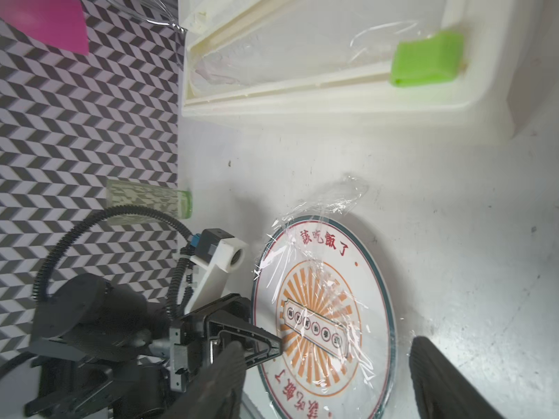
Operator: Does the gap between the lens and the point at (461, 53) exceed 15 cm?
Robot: No
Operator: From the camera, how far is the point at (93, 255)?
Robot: 56.7 cm
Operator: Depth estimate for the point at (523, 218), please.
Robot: 11.1 cm
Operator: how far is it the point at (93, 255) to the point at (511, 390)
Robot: 70.5 cm
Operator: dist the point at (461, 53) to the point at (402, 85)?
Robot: 2.0 cm
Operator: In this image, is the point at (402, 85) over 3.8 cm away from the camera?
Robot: Yes
